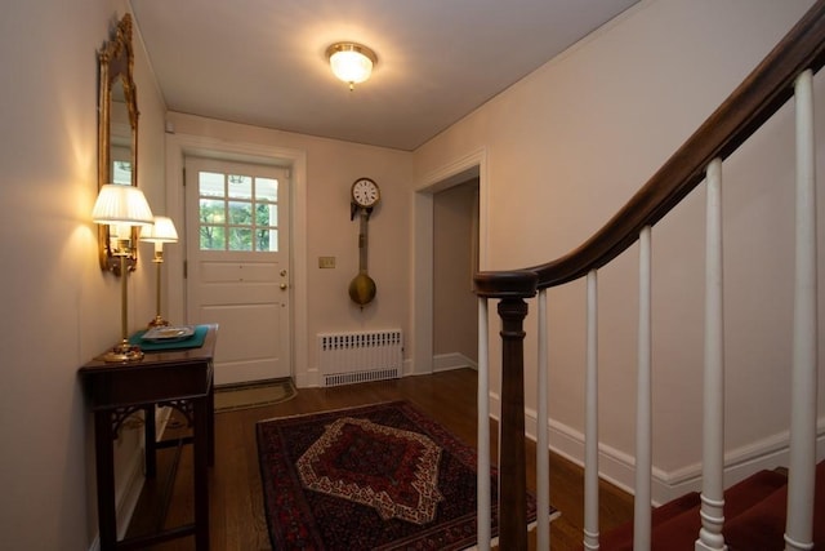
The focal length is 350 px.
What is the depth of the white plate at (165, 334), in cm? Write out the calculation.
Opposite edges: (143, 334), (195, 331)
True size ≈ 24.9 cm
Size in the image = sqrt((195 - 143)^2 + (334 - 331)^2) = 52 px
Distance from the camera = focal length * true size / size in the image = 350 * 24.9 / 52 = 167.6 cm
